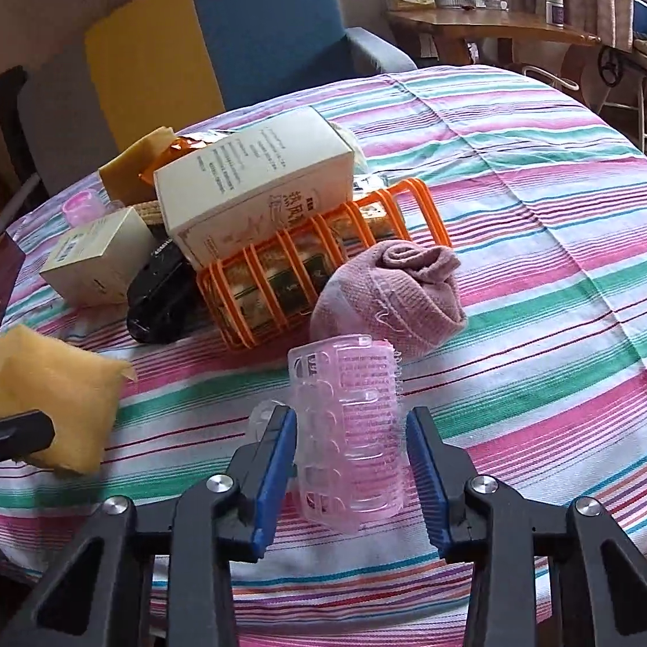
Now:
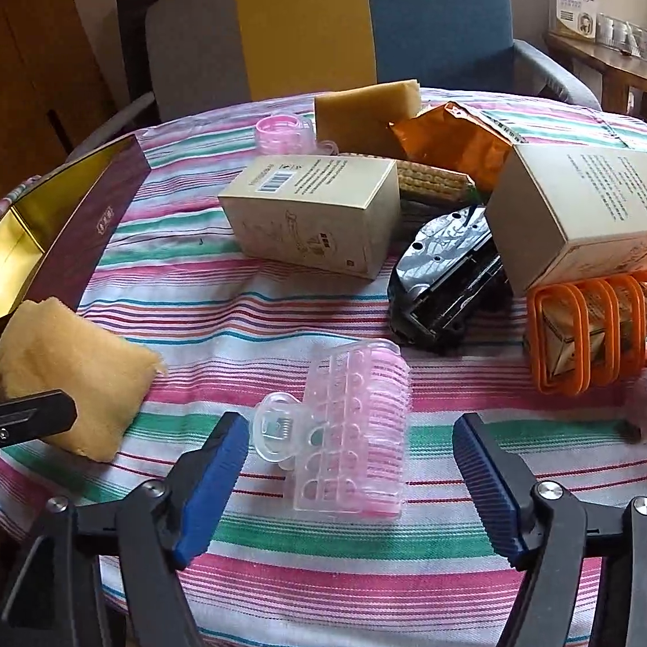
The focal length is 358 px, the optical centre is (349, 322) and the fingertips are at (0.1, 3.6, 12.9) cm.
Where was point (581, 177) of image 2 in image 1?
[202, 170]
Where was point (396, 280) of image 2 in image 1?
[130, 298]
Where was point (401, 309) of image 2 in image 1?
[130, 319]
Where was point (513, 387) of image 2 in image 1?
[216, 354]
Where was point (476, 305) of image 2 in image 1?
[195, 297]
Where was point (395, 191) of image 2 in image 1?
[142, 229]
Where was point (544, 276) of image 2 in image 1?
[192, 261]
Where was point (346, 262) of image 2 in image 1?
[119, 294]
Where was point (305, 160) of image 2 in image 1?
[88, 226]
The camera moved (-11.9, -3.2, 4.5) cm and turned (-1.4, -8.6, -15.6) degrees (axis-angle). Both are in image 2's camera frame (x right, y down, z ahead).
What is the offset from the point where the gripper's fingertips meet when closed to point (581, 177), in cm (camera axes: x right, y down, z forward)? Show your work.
Same point in image 1: (202, 170)
Lens distortion: too large to triangulate
Estimated depth ≈ 11.3 cm
Right of the camera ≈ 9.3 cm
Down from the camera ≈ -5.8 cm
Offset = (right, down, depth) − fingertips = (9.3, -5.8, 11.3) − (0.1, 3.6, 12.9) = (9.2, -9.4, -1.6) cm
Between the fingers? no
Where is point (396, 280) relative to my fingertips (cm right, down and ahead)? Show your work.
Same point in image 1: (130, 298)
Lens distortion: too large to triangulate
Estimated depth ≈ 16.5 cm
Right of the camera = (x − centre x) × depth / focal length = (396 − 349) × 16.5 / 358 = 2.2 cm
Down from the camera = (y − centre y) × depth / focal length = (280 − 322) × 16.5 / 358 = -1.9 cm
Offset = (right, down, depth) − fingertips = (2.2, -1.9, 16.5) − (0.1, 3.6, 12.9) = (2.1, -5.5, 3.6) cm
Between the fingers? no
